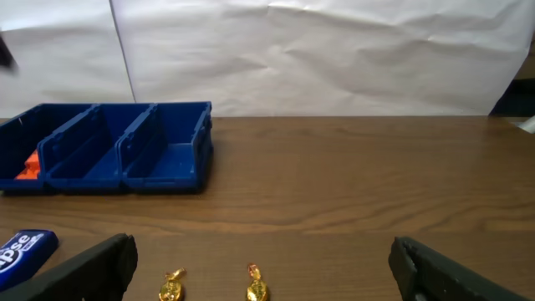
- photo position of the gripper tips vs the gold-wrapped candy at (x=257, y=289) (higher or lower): higher
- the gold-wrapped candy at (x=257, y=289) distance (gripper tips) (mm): 174
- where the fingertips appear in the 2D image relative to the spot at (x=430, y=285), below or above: above
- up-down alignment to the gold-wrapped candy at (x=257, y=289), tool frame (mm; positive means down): 152
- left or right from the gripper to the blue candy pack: left
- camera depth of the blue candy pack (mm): 274
